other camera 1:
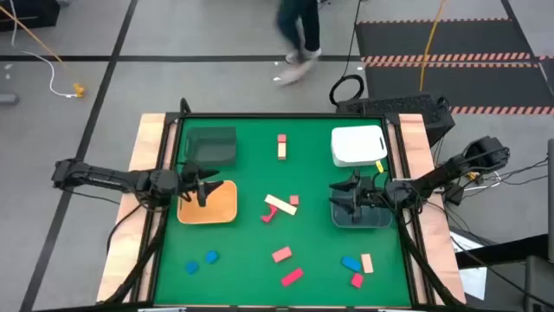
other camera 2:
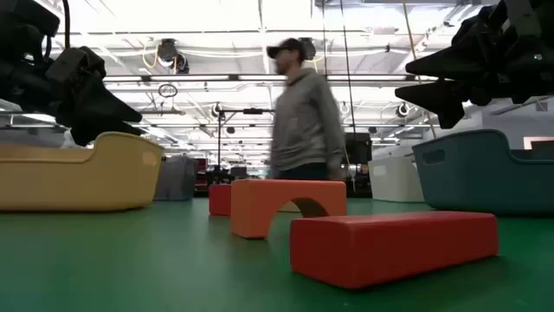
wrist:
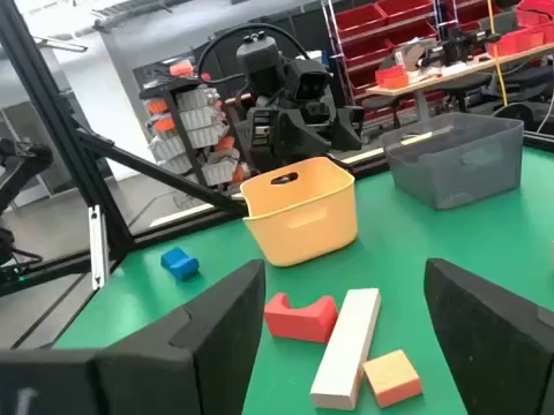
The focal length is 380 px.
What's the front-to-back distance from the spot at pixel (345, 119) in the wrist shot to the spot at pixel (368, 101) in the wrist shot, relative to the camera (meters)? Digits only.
2.186

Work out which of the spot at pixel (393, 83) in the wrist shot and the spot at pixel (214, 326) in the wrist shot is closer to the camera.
spot at pixel (214, 326) in the wrist shot

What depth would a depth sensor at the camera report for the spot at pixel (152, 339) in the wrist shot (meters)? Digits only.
0.062

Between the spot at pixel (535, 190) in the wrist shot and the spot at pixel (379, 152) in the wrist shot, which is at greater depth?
spot at pixel (379, 152) in the wrist shot

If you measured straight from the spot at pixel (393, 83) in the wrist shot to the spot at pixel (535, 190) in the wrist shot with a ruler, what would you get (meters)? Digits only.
1.921

